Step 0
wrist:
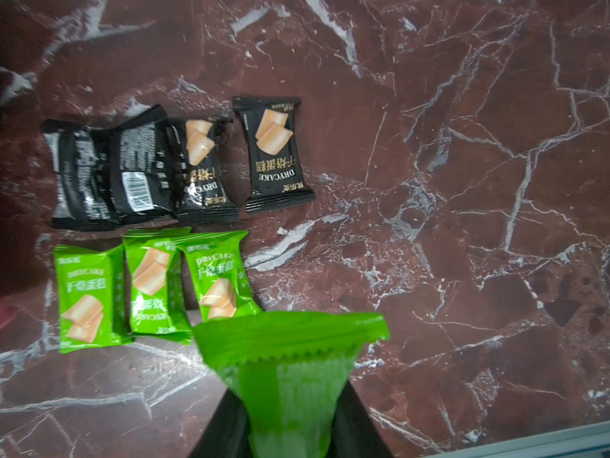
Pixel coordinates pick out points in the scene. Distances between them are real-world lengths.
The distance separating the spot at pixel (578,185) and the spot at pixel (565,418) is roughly 19 cm.
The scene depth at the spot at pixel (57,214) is 18 cm.
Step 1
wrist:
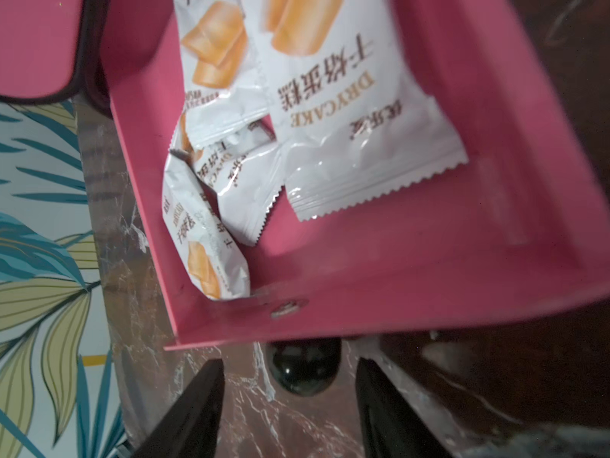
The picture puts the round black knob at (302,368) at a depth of 9 cm.
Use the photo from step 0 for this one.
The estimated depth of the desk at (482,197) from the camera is 24 cm.
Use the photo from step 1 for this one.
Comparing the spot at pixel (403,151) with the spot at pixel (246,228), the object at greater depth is the spot at pixel (246,228).
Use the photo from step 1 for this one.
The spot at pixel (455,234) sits 8 cm from the camera.
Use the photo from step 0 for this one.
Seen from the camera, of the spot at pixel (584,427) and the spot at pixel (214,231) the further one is the spot at pixel (584,427).
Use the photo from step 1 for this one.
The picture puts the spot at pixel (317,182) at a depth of 8 cm.
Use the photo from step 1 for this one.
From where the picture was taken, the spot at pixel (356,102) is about 7 cm away.
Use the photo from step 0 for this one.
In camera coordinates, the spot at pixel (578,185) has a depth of 25 cm.
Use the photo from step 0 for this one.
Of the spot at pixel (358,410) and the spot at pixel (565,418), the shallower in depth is the spot at pixel (358,410).
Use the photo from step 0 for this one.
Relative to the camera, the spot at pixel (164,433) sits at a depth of 21 cm.
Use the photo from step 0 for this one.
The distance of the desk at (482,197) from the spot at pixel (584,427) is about 22 cm.
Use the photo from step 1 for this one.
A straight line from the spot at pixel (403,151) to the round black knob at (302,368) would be 7 cm long.
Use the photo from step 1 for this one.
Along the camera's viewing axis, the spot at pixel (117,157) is 30 cm out.
